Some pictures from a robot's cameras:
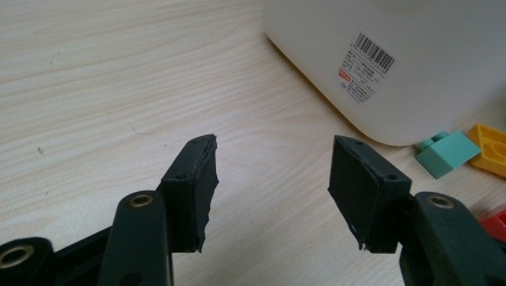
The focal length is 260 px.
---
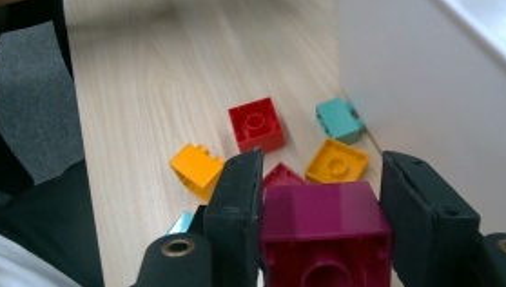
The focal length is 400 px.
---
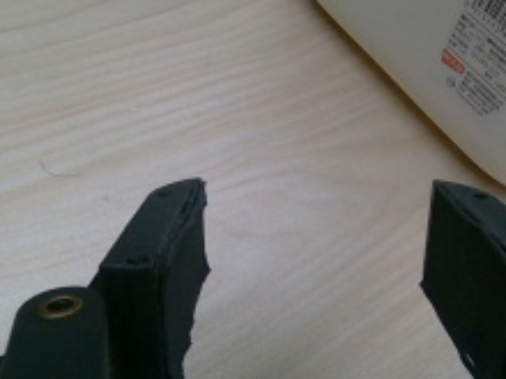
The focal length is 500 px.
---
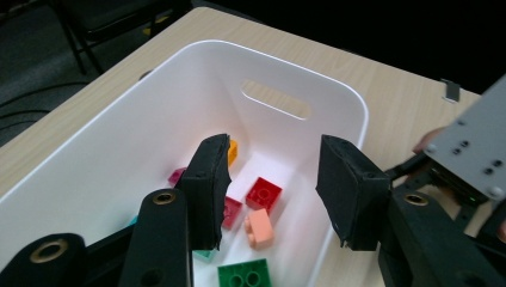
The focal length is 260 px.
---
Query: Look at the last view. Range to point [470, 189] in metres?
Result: 0.191 m
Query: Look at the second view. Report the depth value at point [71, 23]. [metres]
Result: 0.406 m
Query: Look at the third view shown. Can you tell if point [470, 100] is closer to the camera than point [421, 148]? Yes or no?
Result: yes
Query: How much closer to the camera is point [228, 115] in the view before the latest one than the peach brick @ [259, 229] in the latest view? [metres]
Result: 0.076 m
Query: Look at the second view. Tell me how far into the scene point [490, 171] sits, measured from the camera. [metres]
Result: 0.140 m
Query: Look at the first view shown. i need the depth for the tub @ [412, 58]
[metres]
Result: 0.123 m
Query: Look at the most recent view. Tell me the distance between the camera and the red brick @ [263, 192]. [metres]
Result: 0.297 m
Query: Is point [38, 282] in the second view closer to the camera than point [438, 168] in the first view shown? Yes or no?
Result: no
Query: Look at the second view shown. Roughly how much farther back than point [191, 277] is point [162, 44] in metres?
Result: 0.304 m
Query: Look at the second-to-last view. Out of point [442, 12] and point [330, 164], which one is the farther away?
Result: point [330, 164]
